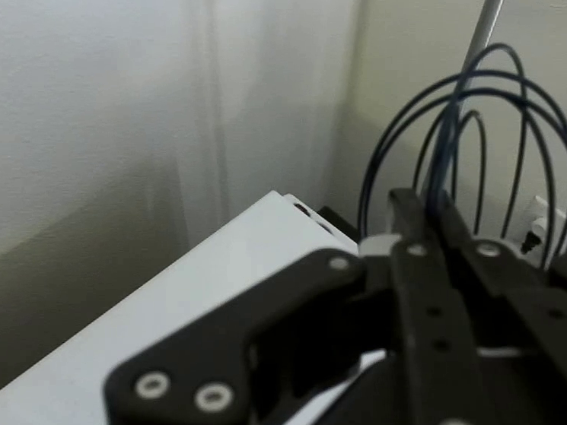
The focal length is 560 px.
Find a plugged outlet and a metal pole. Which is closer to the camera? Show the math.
Plugged outlet: at (532, 220), depth ~ 94.5 cm
Metal pole: at (488, 17), depth ~ 47.7 cm
Depths: 47.7 < 94.5
Answer: metal pole
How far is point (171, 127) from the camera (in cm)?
78.4
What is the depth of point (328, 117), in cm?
112.7
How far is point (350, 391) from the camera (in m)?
0.088
